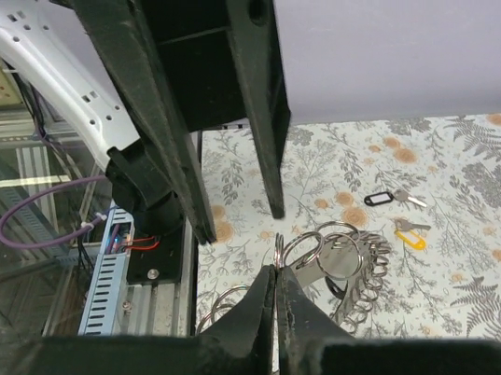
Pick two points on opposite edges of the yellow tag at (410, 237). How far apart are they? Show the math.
Actual span ≈ 4.0 cm
Edges: (402, 231), (425, 249)
Span in the image = √((425 - 402)² + (249 - 231)²) = 29 px
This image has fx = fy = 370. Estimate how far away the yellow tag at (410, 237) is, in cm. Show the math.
Depth = focal length · actual span / span in the image = 370 · 4.0 / 29 = 51.0 cm
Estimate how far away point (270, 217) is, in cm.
55.1
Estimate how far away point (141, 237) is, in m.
0.513
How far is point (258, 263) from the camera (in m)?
0.498
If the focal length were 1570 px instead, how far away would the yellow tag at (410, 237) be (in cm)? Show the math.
Depth = focal length · actual span / span in the image = 1570 · 4.0 / 29 = 216.6 cm
